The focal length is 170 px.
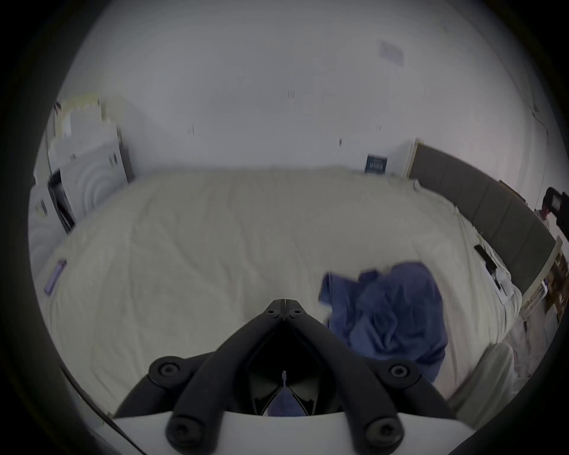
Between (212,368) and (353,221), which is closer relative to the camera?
(212,368)

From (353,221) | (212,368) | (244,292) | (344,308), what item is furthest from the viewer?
(353,221)

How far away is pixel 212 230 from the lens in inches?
16.81

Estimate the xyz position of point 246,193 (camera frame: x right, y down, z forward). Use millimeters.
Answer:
(-147, -129, 615)

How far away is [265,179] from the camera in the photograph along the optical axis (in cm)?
74.7

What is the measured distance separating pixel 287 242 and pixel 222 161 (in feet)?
2.865

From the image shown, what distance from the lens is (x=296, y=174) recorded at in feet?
2.733

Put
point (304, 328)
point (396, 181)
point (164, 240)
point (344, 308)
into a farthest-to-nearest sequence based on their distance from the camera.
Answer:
point (396, 181) → point (164, 240) → point (344, 308) → point (304, 328)

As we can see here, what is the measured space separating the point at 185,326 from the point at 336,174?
3.086ft

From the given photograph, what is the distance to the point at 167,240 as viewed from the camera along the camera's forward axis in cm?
37.9

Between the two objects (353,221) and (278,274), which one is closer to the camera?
(278,274)

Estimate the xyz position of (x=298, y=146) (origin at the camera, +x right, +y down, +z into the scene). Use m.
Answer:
(0.083, -0.519, 0.983)

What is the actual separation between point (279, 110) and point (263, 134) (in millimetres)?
178

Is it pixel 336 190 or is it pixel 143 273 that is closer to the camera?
pixel 143 273

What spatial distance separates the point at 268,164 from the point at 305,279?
2.955 feet

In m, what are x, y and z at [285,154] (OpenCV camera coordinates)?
(0.005, -0.473, 1.010)

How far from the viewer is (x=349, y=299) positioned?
0.279 metres

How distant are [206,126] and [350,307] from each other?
1163 mm

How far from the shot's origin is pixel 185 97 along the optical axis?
28.36 inches

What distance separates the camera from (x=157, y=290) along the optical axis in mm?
263

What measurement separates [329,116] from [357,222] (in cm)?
77.9

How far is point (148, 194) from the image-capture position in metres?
0.600

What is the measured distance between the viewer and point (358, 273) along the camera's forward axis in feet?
1.113
